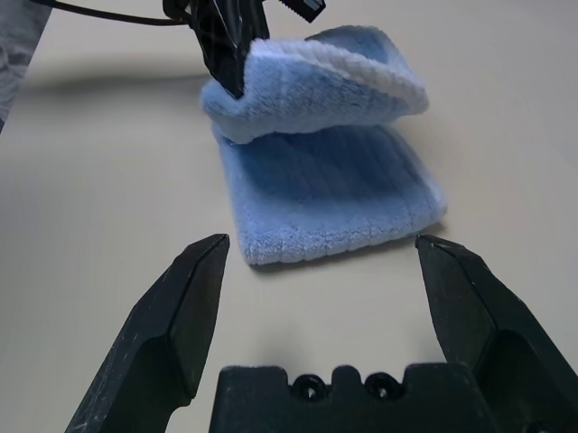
Prompt: Along the viewing direction, how far away is the surface at x=91, y=232?
Response: 213 millimeters

Prompt: Along the viewing direction, how far away is the surface at x=313, y=277?
Response: 200 millimeters

Prompt: Along the viewing direction, how far away is the surface at x=192, y=101?
Response: 302 millimeters

Prompt: Along the viewing direction, how far away is the surface at x=449, y=73?
Response: 334 millimeters

Prompt: Along the viewing direction, how far away is the surface at x=434, y=27?
Response: 404 millimeters

Prompt: Along the viewing direction, how far away is the surface at x=433, y=67?
Response: 342 millimeters

Prompt: camera to the surface at x=458, y=206 distance pls
Response: 225 millimeters

Prompt: How far is the surface at x=458, y=206 located from the surface at x=313, y=277?
Response: 106 millimeters

